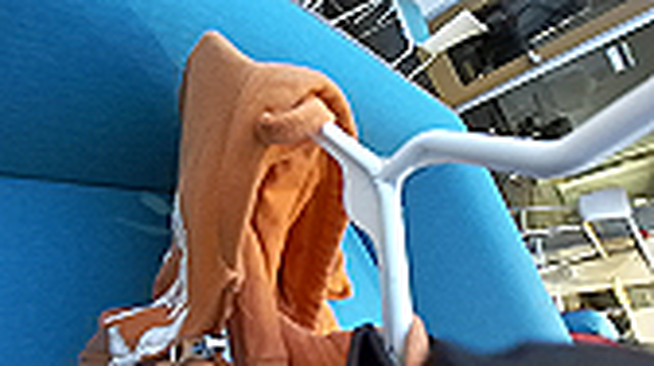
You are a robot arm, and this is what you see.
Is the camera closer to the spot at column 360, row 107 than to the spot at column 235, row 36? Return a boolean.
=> False
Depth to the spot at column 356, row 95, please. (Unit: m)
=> Somewhere near 0.518 meters.
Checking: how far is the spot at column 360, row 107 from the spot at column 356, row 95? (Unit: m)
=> They're about 0.024 meters apart.
